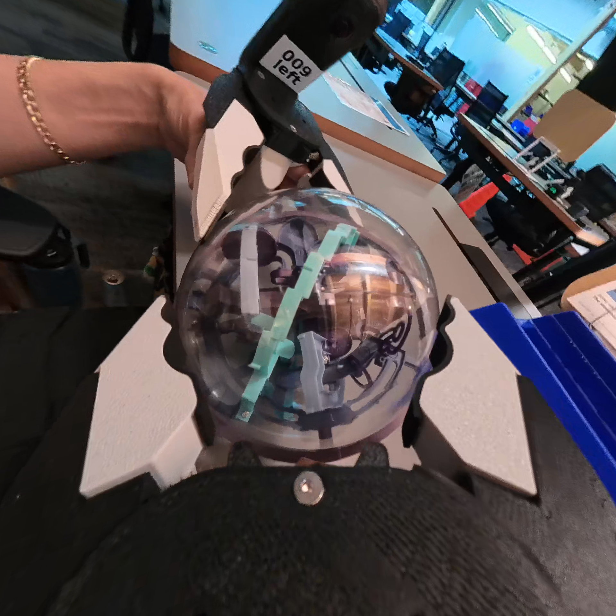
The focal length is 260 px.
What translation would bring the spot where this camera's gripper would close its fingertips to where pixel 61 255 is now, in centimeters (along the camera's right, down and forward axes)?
(-61.2, -11.6, 48.8)

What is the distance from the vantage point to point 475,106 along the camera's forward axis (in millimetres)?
3621

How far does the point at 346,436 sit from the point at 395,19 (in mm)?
5335

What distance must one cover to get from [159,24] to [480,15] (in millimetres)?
5958

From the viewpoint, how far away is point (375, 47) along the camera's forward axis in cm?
282.4

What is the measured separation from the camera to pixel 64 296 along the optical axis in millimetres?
718

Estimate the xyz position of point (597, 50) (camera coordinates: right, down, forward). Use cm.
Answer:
(512.9, -457.2, 458.3)

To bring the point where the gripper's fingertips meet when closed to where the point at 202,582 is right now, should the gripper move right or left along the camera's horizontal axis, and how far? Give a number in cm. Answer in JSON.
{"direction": "left", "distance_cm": 1.6}

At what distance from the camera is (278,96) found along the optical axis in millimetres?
191

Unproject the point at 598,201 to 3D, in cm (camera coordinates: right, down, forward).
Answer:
(220.9, -81.0, 196.3)

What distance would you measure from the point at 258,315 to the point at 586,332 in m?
0.49

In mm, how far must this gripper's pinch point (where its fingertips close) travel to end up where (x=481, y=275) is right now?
568

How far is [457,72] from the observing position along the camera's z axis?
3.19 m

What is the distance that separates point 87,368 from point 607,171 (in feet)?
10.53

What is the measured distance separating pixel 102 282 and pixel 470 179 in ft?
9.41

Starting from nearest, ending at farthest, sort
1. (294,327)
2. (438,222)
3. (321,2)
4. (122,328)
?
1. (294,327)
2. (321,2)
3. (122,328)
4. (438,222)

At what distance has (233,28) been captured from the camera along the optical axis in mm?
608

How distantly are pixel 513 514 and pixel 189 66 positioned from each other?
0.65 metres

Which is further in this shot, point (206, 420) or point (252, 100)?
point (252, 100)

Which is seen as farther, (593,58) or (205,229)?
(593,58)

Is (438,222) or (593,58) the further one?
(593,58)

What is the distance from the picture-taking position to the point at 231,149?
144 millimetres

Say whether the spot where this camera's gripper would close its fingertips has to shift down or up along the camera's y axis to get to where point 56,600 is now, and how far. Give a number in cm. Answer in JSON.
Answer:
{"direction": "down", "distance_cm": 5.9}

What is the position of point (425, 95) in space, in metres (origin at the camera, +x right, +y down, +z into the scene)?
(1.355, -2.456, 2.986)

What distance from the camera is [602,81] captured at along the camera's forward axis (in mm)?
1265

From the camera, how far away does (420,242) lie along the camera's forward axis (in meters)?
0.51

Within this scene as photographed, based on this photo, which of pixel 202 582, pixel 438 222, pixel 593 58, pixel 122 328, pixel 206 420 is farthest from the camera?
pixel 593 58
